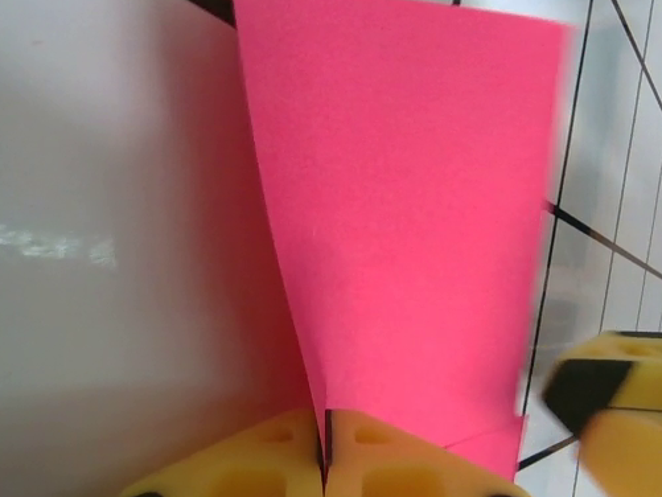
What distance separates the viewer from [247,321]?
0.293ft

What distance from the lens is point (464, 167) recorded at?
127mm

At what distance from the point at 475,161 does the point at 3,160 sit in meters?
0.103

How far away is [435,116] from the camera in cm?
11.5

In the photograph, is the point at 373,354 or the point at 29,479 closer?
the point at 29,479

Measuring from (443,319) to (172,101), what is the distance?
8.8cm

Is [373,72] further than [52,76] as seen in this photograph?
Yes

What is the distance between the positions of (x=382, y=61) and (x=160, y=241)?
0.056 m

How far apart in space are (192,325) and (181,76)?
0.037 metres

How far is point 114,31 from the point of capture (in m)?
0.066

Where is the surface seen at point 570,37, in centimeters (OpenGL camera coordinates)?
(8.8, 7.8, -19.3)

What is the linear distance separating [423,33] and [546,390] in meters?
0.103

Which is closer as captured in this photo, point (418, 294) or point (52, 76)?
point (52, 76)

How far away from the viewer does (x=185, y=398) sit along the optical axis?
8.1 cm

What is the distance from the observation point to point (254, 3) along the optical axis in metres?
0.081

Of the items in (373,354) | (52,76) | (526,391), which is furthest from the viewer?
(526,391)

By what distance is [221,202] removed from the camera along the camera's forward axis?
0.269 feet

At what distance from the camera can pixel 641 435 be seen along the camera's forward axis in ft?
0.380

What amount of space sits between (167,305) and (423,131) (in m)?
0.067

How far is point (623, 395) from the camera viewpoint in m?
0.148

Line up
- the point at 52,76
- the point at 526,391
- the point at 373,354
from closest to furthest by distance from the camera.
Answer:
1. the point at 52,76
2. the point at 373,354
3. the point at 526,391

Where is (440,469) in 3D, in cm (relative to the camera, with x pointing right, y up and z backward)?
(1.5, -3.0, -7.0)

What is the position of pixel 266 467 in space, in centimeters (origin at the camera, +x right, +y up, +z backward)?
(-0.9, -3.0, -7.1)
